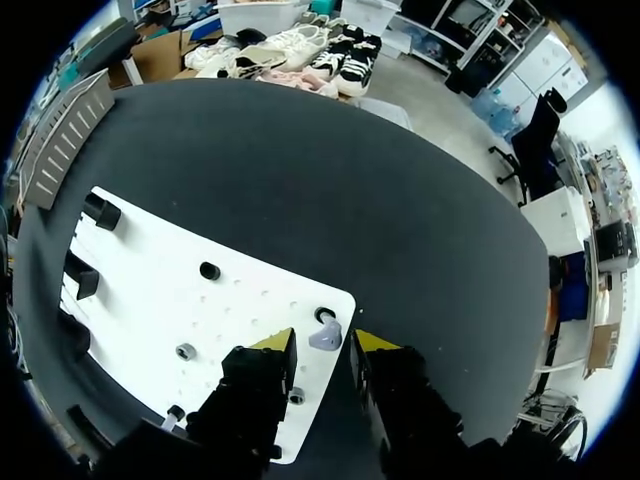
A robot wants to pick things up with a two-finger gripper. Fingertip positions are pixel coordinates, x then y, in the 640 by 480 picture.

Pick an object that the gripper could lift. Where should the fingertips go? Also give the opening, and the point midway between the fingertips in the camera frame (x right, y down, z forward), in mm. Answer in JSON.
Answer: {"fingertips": [[295, 312], [349, 338]], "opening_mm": 39, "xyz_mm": [-1, 47, 126]}

